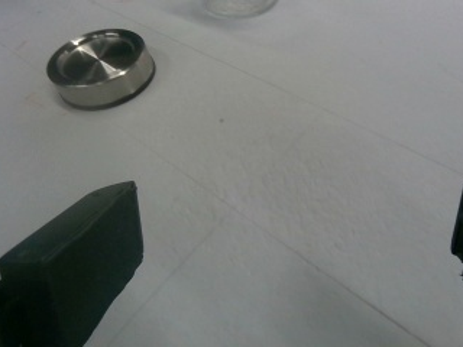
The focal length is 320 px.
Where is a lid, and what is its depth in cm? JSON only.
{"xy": [100, 67], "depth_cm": 22.4}
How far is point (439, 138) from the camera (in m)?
0.193
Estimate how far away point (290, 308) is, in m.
0.142
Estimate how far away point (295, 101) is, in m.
0.217
